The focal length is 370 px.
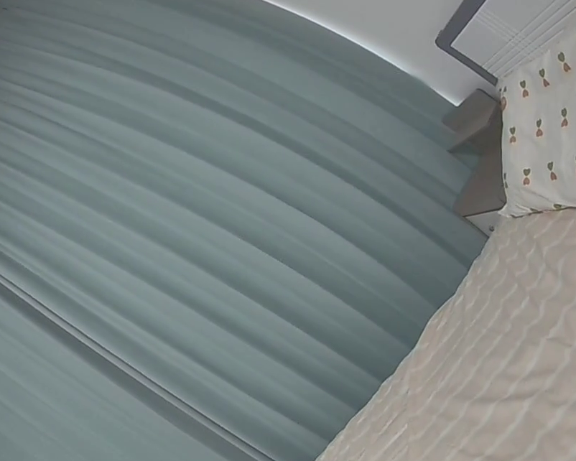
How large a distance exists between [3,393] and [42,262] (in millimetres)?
815

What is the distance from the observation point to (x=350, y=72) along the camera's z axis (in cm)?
156.4

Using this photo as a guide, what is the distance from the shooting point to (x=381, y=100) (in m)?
1.575

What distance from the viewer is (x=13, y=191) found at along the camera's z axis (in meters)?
1.530

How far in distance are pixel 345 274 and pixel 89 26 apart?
1596 millimetres

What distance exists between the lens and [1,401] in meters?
1.471

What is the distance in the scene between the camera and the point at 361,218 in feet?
5.088

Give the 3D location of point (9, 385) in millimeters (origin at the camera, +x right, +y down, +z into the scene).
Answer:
(-1463, 768, 1478)

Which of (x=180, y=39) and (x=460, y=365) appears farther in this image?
(x=180, y=39)

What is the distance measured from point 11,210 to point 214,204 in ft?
3.350

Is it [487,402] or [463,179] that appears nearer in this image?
[487,402]

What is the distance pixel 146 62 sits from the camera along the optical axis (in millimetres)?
1555

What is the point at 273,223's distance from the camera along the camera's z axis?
1544mm

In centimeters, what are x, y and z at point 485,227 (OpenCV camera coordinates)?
(78.5, -4.5, 150.1)

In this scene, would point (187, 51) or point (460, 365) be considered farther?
point (187, 51)

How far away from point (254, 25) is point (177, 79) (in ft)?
1.292

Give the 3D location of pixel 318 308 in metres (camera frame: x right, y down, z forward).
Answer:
(0.130, 0.308, 1.531)

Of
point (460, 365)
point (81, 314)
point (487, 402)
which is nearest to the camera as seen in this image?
point (487, 402)

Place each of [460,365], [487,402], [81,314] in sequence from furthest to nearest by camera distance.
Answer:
[81,314] → [460,365] → [487,402]

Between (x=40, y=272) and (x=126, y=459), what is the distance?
1.051 m

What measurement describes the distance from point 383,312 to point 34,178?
5.527 ft

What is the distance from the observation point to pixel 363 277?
1539 mm

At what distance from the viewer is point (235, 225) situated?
1.542 m
